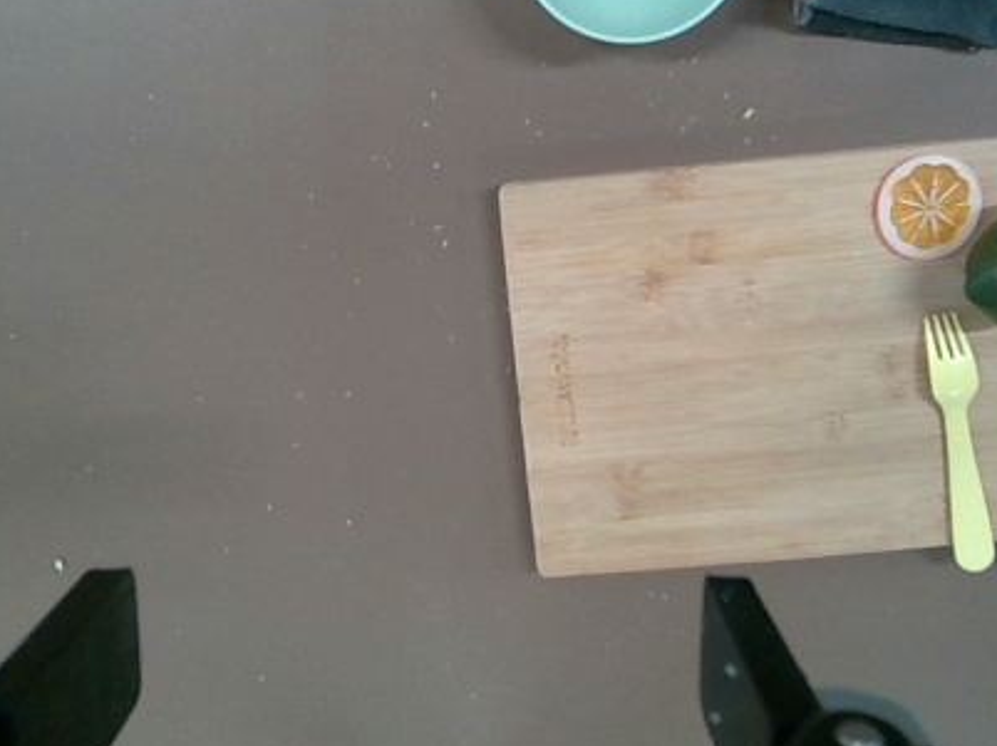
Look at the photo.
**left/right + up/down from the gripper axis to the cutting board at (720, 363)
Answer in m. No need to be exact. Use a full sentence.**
It's 0.14 m right and 0.05 m down in the gripper's frame.

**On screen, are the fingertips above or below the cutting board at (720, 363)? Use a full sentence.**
The fingertips appear below the cutting board at (720, 363) in the shot.

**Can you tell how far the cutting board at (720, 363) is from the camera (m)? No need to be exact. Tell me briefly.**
Approximately 0.55 m.

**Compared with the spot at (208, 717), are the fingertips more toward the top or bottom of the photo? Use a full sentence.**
The fingertips are closer to the top edge than the spot at (208, 717).

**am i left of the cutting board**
Yes.

